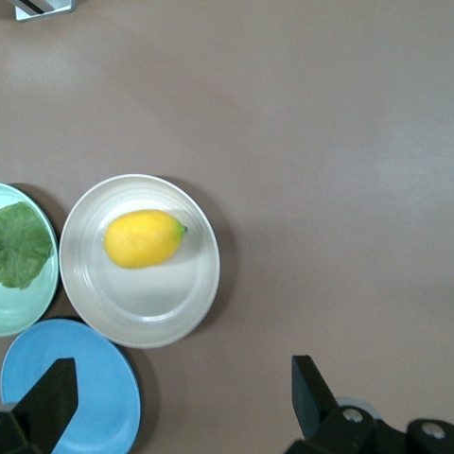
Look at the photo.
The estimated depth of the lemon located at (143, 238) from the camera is 0.384 m.
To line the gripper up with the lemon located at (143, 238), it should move 0.056 m left and 0.023 m up.
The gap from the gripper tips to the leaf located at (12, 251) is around 0.397 m.
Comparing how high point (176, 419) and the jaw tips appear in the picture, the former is lower.
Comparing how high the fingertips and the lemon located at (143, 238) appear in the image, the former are lower.
